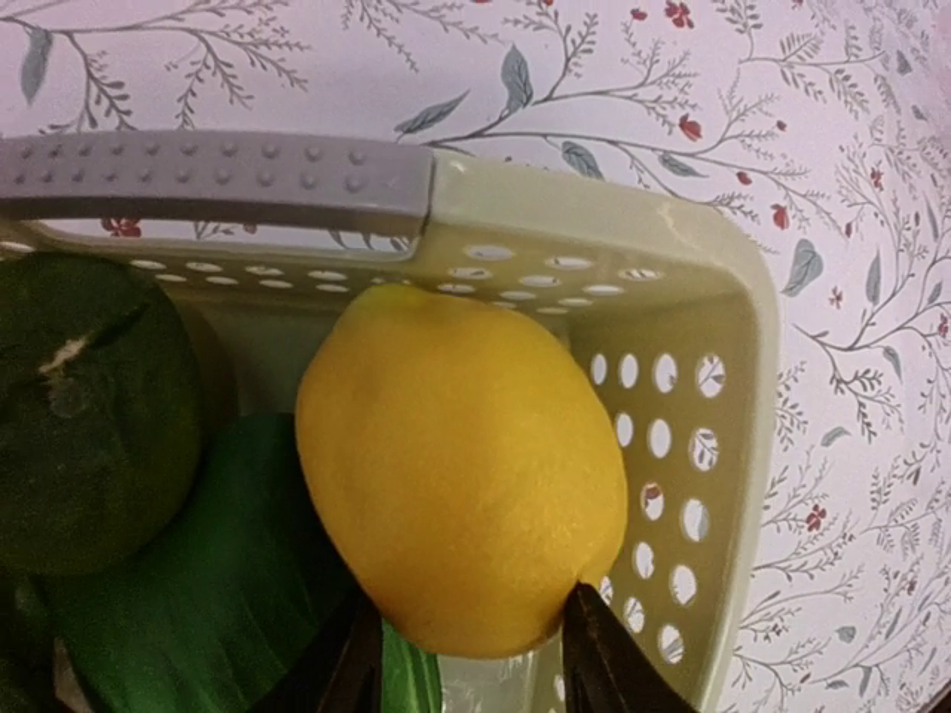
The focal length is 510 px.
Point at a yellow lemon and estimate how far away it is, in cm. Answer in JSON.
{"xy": [461, 453], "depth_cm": 8.2}
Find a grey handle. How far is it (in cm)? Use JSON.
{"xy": [229, 177], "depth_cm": 6.2}
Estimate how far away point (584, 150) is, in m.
0.166
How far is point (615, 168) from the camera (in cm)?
16.8
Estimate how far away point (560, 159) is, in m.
0.164
